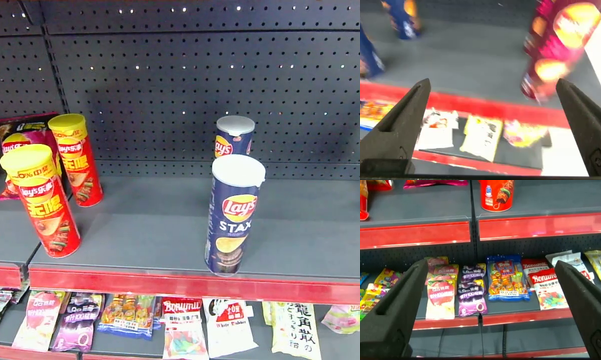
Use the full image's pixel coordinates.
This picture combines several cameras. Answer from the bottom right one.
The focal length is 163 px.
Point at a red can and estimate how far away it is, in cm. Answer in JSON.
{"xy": [496, 194], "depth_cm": 29.8}
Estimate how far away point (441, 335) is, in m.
0.962
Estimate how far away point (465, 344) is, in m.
0.936
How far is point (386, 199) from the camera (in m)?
0.383
